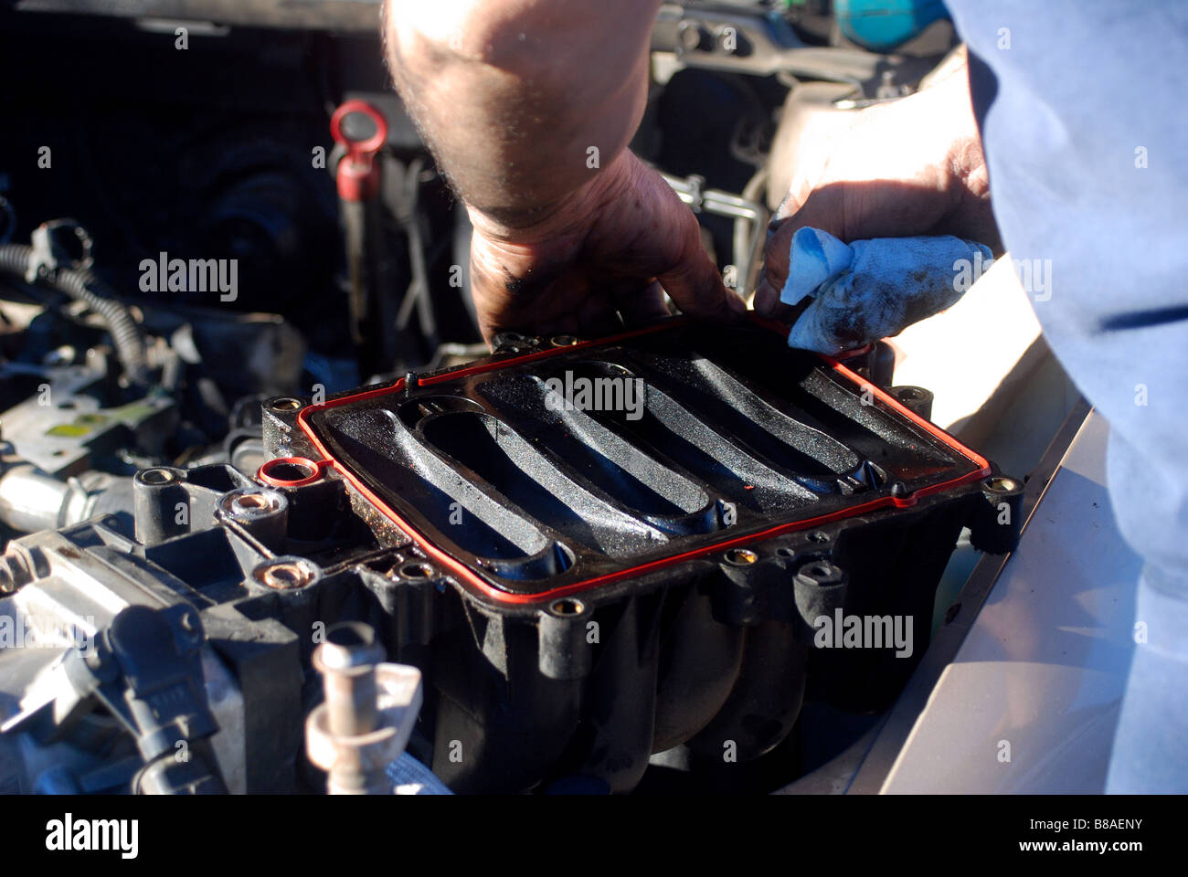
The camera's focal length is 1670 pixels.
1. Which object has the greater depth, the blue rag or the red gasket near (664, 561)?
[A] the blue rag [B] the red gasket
[A] the blue rag
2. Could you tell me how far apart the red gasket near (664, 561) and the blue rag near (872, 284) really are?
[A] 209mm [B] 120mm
[A] 209mm
